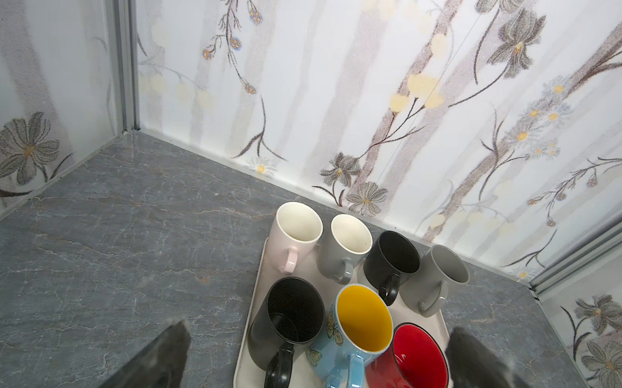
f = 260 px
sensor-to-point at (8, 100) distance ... 36.2 centimetres
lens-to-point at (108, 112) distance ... 54.0 centimetres
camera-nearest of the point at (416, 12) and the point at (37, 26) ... The point at (37, 26)
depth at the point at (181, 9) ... 47.1 centimetres
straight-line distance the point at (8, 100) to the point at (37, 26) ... 10.4 centimetres
